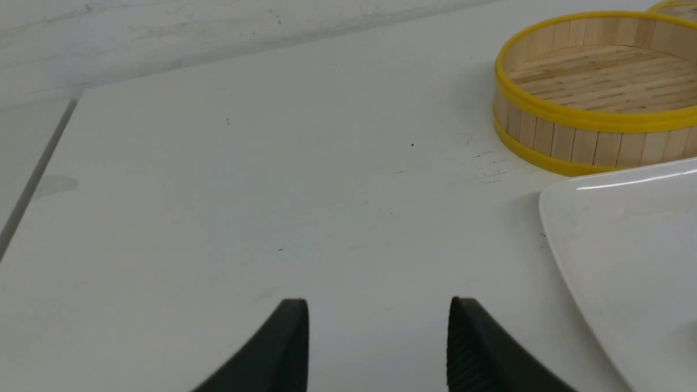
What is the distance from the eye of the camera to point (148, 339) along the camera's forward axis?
1.330 feet

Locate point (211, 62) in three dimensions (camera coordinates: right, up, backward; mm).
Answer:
(-210, 205, -802)

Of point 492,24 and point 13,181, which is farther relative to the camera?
point 492,24

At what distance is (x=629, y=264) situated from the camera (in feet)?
1.237

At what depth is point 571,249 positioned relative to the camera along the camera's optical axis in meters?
0.396

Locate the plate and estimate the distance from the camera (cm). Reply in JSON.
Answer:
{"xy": [647, 244], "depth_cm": 38.8}

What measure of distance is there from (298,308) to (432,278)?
0.308 metres

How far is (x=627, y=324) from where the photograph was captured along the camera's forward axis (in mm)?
340

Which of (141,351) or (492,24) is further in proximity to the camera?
(492,24)

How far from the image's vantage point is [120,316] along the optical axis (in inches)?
16.88

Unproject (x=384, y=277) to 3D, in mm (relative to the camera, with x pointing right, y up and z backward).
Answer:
(28, -65, -413)

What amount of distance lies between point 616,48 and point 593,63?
41 millimetres

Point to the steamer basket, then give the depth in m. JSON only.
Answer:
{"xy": [560, 141], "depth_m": 0.457}

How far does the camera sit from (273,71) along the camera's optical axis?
29.21 inches

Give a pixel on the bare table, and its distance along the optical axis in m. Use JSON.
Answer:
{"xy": [246, 204], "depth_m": 0.515}

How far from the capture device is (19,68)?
2.535 ft

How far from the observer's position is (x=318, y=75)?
0.710 metres

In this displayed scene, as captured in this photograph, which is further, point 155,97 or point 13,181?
point 155,97

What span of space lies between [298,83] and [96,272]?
354 millimetres

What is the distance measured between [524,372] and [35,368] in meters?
0.430
